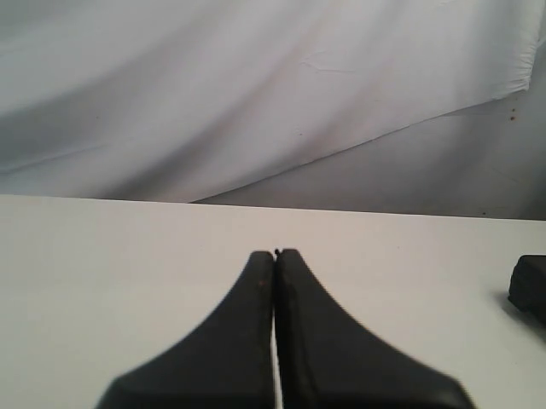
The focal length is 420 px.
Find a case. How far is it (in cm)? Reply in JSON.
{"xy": [529, 289], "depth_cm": 47.1}
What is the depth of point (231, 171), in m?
0.88
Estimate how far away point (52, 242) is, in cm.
59.1
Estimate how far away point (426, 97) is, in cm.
86.6
